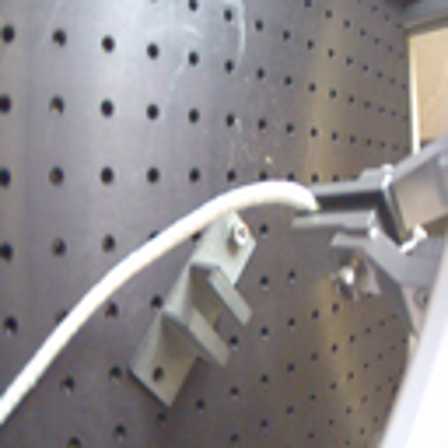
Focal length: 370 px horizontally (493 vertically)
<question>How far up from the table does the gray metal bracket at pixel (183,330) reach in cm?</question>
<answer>~2.9 cm</answer>
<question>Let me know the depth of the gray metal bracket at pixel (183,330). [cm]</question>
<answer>~17.8 cm</answer>
